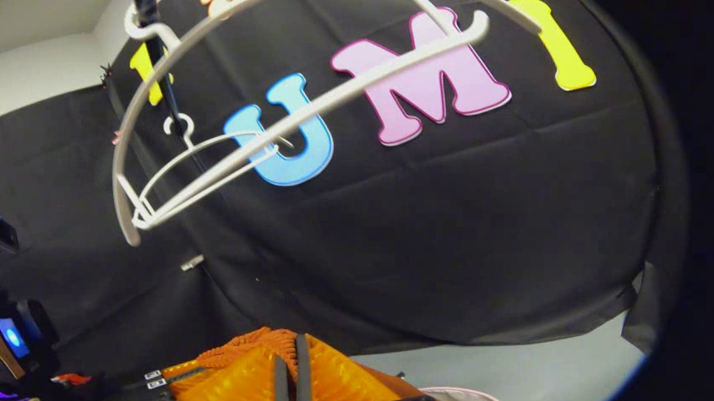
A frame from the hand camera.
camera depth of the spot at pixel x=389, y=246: 30.7 inches
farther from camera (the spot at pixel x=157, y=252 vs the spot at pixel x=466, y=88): The spot at pixel x=157, y=252
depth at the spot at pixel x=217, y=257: 37.1 inches
